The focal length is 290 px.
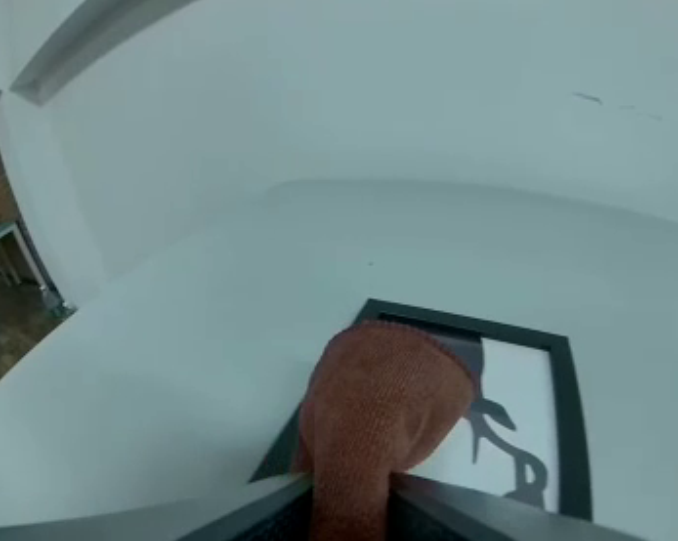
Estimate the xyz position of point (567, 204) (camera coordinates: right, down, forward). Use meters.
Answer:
(0.480, -0.163, 0.536)

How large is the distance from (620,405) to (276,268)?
31.6cm

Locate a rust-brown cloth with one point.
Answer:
(372,405)

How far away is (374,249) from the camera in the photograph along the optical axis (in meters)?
0.337

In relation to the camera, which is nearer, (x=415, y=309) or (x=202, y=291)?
(x=415, y=309)

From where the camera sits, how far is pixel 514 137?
59.6 cm

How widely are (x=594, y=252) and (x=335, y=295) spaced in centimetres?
34.4

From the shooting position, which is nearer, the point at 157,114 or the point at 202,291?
the point at 202,291

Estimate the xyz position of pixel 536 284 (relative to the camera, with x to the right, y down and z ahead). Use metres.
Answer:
(0.186, 0.007, 0.247)

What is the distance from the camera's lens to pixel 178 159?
2.710ft

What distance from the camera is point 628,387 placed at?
131 millimetres

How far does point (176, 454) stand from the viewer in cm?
13.0

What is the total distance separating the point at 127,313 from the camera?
0.269 metres

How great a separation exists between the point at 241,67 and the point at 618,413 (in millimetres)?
997

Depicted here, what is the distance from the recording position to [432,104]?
25.06 inches

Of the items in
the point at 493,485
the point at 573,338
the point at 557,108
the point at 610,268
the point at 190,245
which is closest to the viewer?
the point at 493,485

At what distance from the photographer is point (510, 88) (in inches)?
21.84

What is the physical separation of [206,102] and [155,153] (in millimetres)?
246
